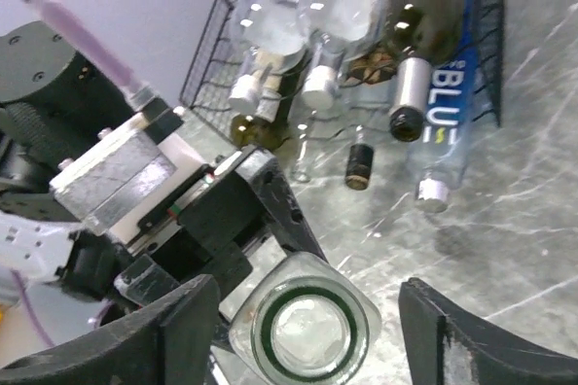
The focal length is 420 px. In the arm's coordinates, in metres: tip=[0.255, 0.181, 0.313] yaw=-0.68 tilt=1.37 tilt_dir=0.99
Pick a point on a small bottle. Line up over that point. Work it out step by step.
Small bottle: pixel (285, 332)
Where the gripper would land: (351, 311)
Error right in the picture ≈ -0.024 m
Error up in the picture ≈ -0.009 m
Picture right, in the arm's axes = (cos(yaw), sin(yaw)) = (cos(-0.68), sin(-0.68)) = (0.778, -0.629)
Picture up, in the arm's axes = (-sin(yaw), cos(yaw)) = (0.629, 0.778)
Move = error right × picture right + error up × picture up = -0.024 × (0.778, -0.629) + (-0.009) × (0.629, 0.778) = (-0.024, 0.008) m
New position = tip + move = (0.255, 0.181) + (-0.024, 0.008) = (0.231, 0.189) m
Distance to move = √((-0.024)² + 0.008²) = 0.025 m
Lined up before moving (within 0.02 m)? 0.025 ≥ 0.02, so no
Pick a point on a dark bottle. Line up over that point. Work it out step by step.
Dark bottle: pixel (425, 21)
Where the gripper would land: (351, 311)
Error right in the picture ≈ 0.040 m
Error up in the picture ≈ 0.280 m
Picture right, in the arm's axes = (cos(yaw), sin(yaw)) = (cos(-0.68), sin(-0.68)) = (0.778, -0.629)
Picture up, in the arm's axes = (-sin(yaw), cos(yaw)) = (0.629, 0.778)
Move = error right × picture right + error up × picture up = 0.040 × (0.778, -0.629) + 0.280 × (0.629, 0.778) = (0.207, 0.193) m
New position = tip + move = (0.255, 0.181) + (0.207, 0.193) = (0.462, 0.374) m
Distance to move = √(0.207² + 0.193²) = 0.283 m
Lined up before moving (within 0.02 m)? 0.283 ≥ 0.02, so no
